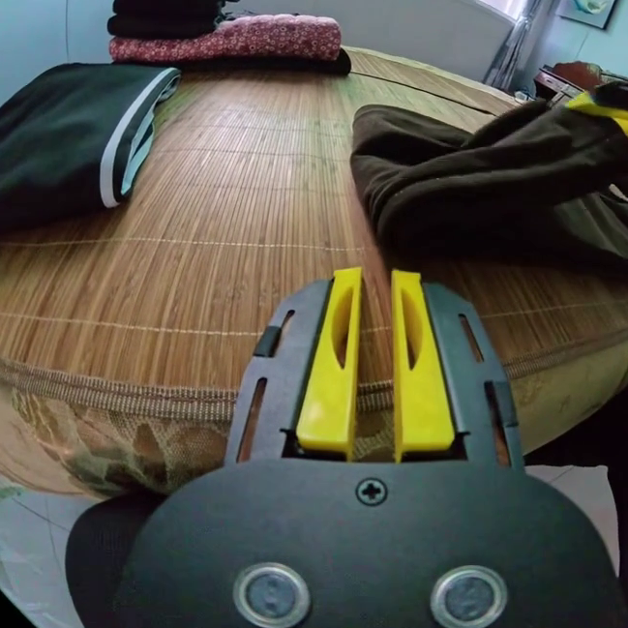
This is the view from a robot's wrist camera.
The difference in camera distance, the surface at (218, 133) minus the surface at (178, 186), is 5.8 cm.
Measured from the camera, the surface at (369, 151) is 21.9 cm away.
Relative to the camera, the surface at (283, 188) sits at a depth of 21.3 cm.
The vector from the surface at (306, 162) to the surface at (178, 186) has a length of 11.9 cm.
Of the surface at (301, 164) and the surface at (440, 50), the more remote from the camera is the surface at (440, 50).
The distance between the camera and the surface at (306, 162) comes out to 23.7 cm.
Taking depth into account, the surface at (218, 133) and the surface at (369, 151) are 17.5 cm apart.
